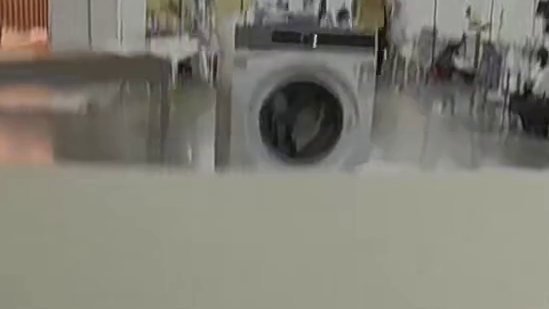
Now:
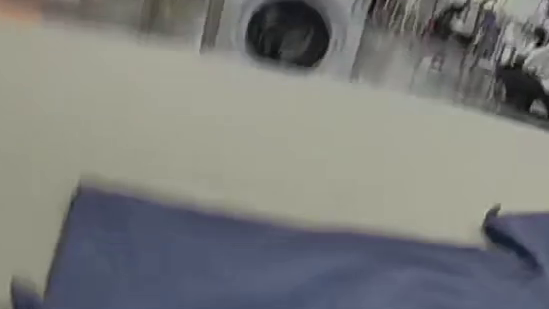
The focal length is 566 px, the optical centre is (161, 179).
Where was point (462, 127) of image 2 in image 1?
[505, 199]
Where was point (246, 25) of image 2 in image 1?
[257, 119]
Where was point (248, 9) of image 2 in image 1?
[257, 102]
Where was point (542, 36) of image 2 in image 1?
[544, 56]
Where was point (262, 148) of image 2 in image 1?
[310, 283]
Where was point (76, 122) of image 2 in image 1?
[111, 293]
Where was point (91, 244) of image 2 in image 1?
out of view
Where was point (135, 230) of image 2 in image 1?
out of view
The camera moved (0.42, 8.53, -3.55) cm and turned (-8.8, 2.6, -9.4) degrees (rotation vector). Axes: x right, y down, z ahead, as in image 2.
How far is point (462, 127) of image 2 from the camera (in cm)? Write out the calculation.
Same point in image 1: (505, 199)
Lens distortion: too large to triangulate
Estimated depth ≈ 102.6 cm
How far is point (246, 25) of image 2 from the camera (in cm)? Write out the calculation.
Same point in image 1: (257, 119)
Lens distortion: small
With the camera's turn undone = (257, 119) rotated by (8.8, -2.6, 9.4) degrees = (249, 45)
Disparity in y = 45 - 25 = 20 px
Pixels from centre = 45 - 179 = -134 px
Depth = (focal length · move down - pixels from centre · move ahead) / disparity = (566 · 8.53 - (-134) · (-3.55)) / 20 = (4827.98 - 475.7) / 20 = 4352.28 / 20 = 217.6 cm
